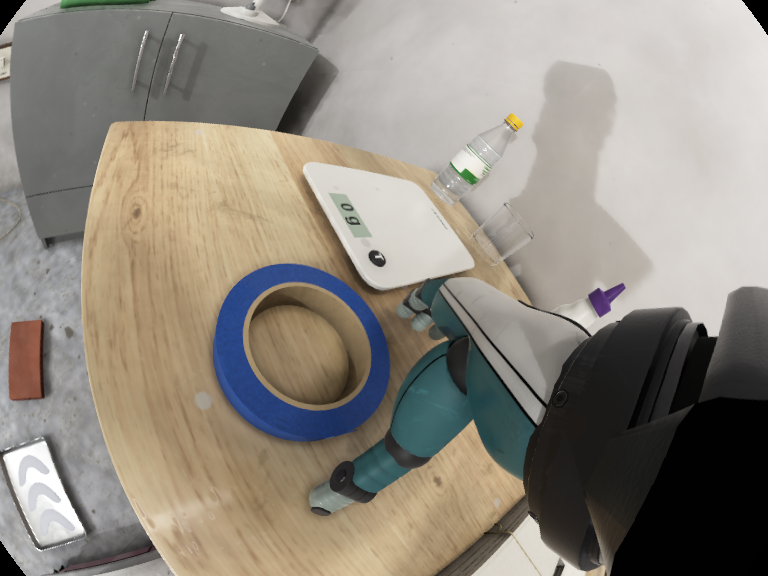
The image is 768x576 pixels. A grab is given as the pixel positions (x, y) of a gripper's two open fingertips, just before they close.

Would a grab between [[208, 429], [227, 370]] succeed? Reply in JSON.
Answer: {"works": false, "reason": "finger_hits_object"}

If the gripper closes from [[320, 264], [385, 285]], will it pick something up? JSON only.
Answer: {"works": false, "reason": "misses"}

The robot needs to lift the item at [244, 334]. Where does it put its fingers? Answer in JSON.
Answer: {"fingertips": [[232, 278], [274, 325]]}

